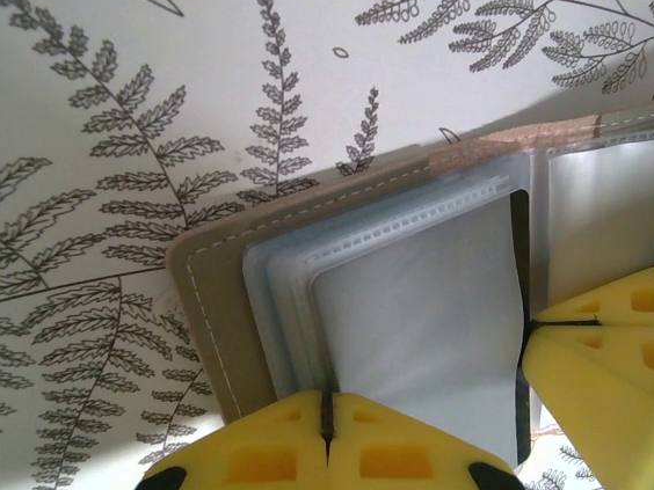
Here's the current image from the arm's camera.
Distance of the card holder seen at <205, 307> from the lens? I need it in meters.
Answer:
0.088 meters.
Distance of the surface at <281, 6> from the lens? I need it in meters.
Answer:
0.079 meters.
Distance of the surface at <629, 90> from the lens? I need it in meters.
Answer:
0.122 meters.
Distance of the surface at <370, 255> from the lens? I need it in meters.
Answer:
0.090 meters.
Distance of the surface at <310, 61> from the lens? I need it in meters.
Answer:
0.084 meters.
